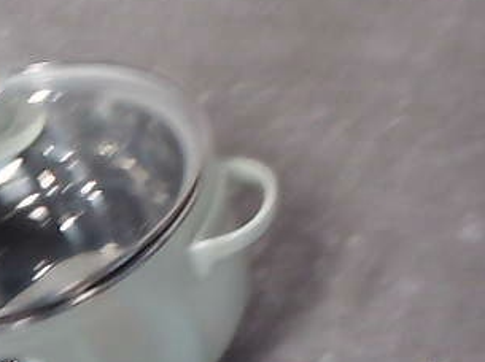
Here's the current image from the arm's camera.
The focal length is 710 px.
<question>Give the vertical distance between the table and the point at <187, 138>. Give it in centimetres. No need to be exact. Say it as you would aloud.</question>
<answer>Fourteen centimetres</answer>
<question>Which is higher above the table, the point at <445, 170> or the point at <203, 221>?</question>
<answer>The point at <203, 221></answer>
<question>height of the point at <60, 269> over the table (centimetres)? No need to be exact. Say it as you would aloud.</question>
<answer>Three centimetres</answer>
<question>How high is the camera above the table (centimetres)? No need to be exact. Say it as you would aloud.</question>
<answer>Thirty-seven centimetres</answer>
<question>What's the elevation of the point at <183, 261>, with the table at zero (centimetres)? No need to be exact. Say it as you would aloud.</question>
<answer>Eleven centimetres</answer>
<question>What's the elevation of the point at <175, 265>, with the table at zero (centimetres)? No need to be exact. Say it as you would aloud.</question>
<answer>Twelve centimetres</answer>
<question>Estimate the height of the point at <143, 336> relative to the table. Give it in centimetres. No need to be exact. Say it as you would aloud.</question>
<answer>Nine centimetres</answer>
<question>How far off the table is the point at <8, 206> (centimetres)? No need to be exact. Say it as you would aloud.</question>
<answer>Seven centimetres</answer>
